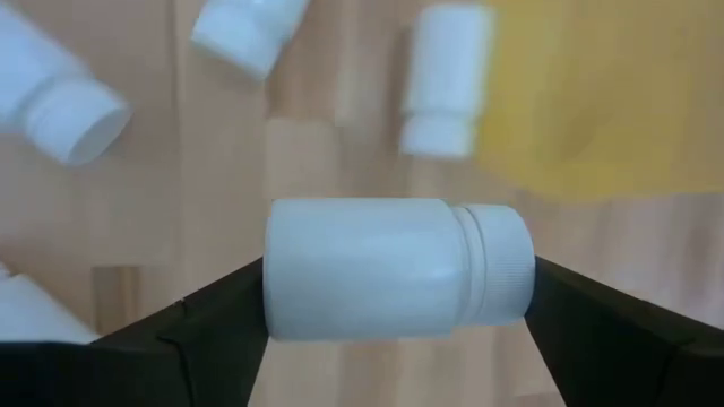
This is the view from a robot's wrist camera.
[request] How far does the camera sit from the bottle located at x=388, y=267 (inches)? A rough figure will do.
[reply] approx. 3 in
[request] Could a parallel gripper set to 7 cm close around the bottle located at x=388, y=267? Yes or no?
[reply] yes
